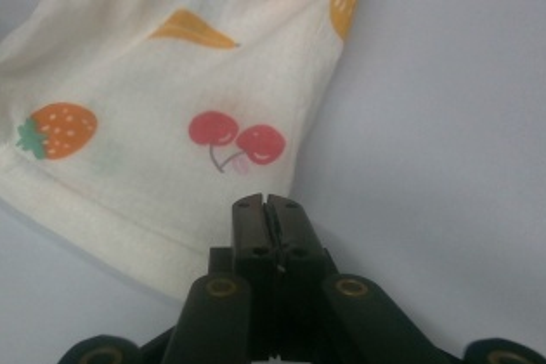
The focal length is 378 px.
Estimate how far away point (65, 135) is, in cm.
11.8
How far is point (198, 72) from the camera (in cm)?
12.9
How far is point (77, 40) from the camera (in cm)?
13.8
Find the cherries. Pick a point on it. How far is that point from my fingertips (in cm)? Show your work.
Where the fingertips would meet: at (256, 229), depth ≈ 11.2 cm
Cherries: at (238, 141), depth ≈ 11.3 cm
Ahead = object depth - fingertip depth = 11.3 - 11.2 = 0.1 cm
Right of the fingertips ≈ -0.5 cm
Down from the fingertips ≈ -2.6 cm
Distance = √(ahead² + right² + down²) = √(0.1² + (-0.5)² + (-2.6)²) = 2.6 cm
